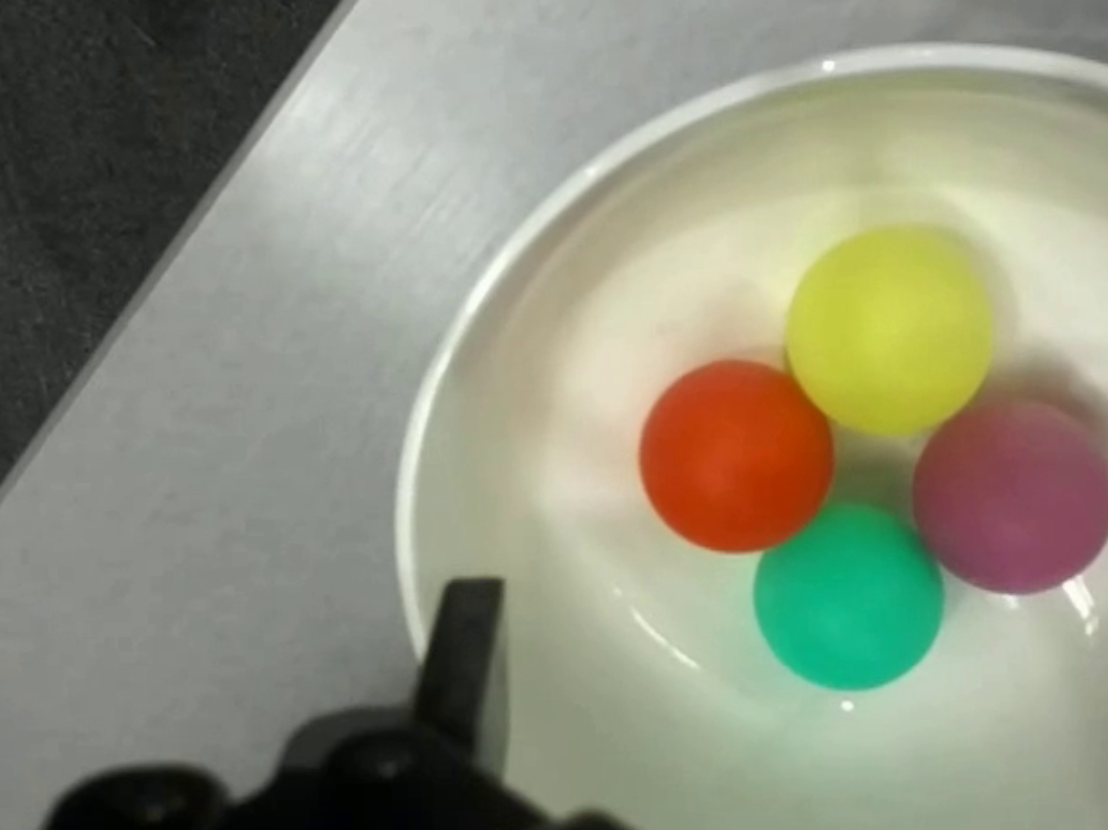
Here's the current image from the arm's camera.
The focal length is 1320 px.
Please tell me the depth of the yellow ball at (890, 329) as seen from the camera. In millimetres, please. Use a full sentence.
The camera is separated from the yellow ball at (890, 329) by 244 millimetres.
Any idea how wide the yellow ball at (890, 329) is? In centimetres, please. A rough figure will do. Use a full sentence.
Width-wise, the yellow ball at (890, 329) comes in at 4 centimetres.
